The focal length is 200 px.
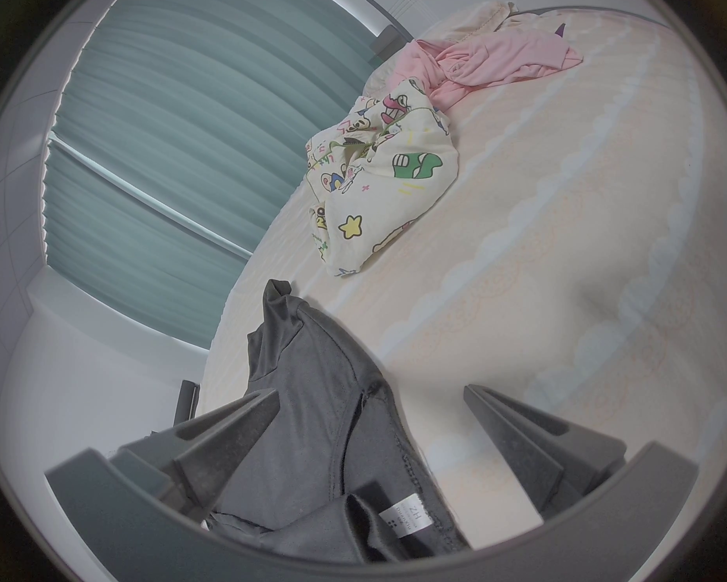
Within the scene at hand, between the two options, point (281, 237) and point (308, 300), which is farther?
point (281, 237)

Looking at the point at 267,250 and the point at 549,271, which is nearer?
the point at 549,271

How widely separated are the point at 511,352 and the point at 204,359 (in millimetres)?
2944

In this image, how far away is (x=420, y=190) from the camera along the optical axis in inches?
6.11

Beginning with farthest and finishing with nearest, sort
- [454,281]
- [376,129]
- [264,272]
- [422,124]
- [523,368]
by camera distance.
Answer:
1. [264,272]
2. [376,129]
3. [422,124]
4. [454,281]
5. [523,368]

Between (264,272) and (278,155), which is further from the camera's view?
(278,155)

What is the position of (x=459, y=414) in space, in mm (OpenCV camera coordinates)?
(48, 62, 87)

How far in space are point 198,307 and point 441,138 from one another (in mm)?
2405

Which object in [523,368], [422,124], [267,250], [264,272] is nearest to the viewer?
[523,368]

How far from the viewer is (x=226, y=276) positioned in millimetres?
1615

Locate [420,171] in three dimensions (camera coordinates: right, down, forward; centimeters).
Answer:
(5.0, -10.5, 15.9)

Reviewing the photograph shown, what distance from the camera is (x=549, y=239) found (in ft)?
0.275

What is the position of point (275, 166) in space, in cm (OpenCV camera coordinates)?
(-59.4, -84.0, 117.6)

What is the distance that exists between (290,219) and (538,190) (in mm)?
680

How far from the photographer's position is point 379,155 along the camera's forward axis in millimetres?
174

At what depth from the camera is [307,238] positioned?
386 mm

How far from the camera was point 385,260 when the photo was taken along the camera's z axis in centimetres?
17.8

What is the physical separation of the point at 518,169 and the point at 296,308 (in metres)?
0.246

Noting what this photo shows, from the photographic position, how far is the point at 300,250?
388 mm

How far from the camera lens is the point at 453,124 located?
0.198 m

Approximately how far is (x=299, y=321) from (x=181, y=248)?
6.092 ft

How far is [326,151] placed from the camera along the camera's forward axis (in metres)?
0.251

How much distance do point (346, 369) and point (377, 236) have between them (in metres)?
0.110
